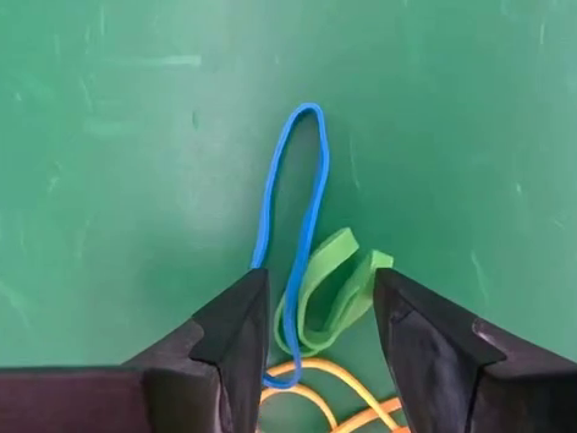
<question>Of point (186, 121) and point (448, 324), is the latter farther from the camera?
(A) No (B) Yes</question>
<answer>A</answer>
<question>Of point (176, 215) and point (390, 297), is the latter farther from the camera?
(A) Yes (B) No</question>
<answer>B</answer>
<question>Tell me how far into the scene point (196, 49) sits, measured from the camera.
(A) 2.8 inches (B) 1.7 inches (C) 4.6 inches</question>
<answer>C</answer>
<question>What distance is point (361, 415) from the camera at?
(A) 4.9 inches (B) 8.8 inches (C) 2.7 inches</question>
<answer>A</answer>
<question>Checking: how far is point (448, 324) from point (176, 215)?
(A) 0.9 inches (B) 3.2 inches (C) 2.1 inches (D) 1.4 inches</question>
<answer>B</answer>
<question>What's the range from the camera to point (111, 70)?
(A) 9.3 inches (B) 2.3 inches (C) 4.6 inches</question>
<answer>C</answer>
